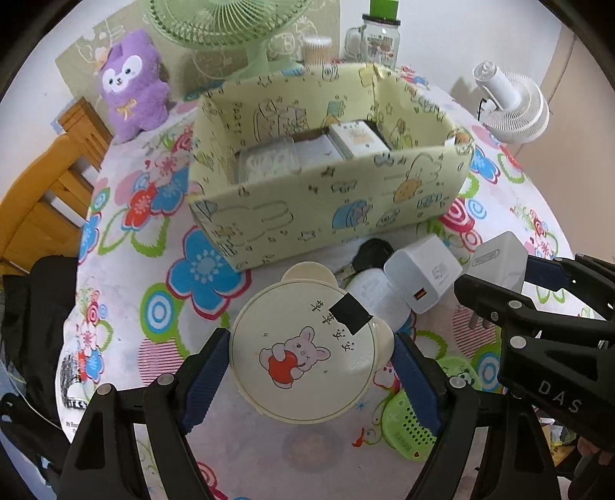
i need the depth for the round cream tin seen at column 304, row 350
108 millimeters.
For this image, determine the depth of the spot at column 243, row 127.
208 millimeters.
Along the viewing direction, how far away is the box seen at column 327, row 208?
143 millimeters.
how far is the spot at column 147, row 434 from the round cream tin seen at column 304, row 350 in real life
199 millimeters.
